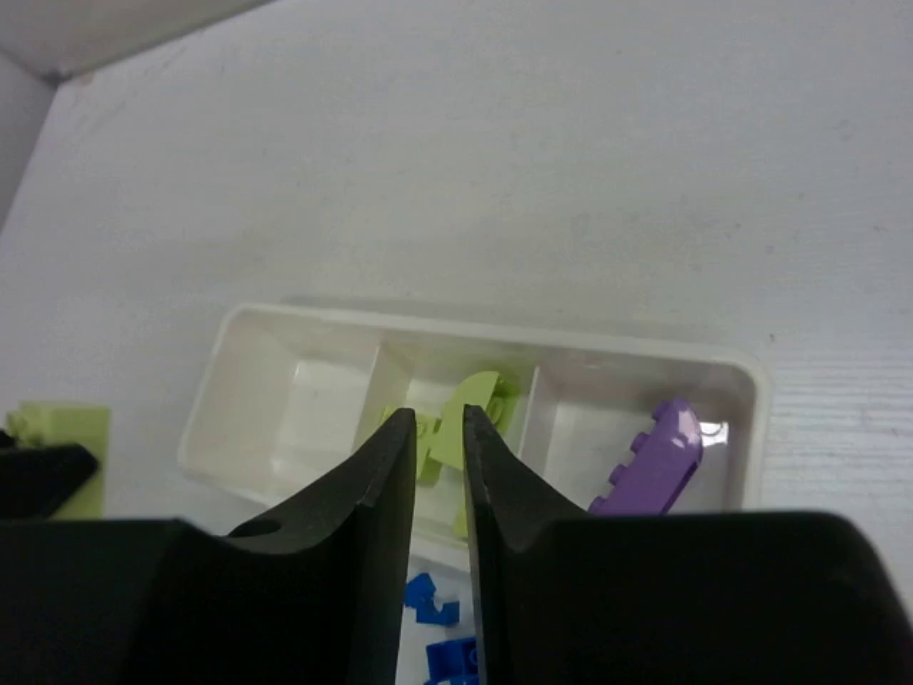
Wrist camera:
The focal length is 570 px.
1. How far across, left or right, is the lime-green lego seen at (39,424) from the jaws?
Left by 0.140 metres.
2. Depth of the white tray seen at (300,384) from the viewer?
0.354 metres.
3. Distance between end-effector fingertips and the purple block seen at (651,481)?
0.111 metres.
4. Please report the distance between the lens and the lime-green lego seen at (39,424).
0.192 metres.
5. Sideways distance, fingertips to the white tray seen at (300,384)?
Left by 0.094 metres.
